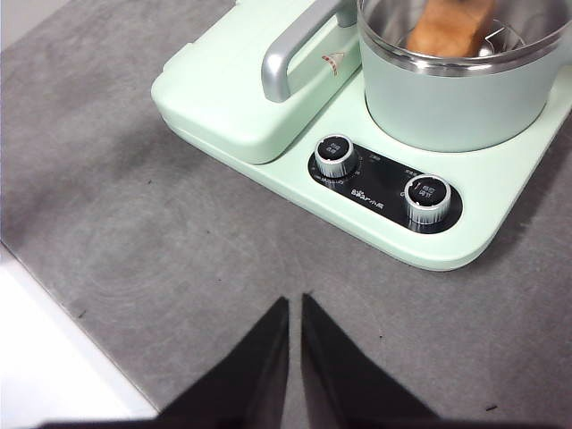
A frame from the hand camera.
please estimate depth for point (9, 145)
56.9 centimetres
Estimate the true distance between point (529, 181) and point (529, 347).
14.9 centimetres
is point (164, 175) further away than 60 centimetres from cam
nope
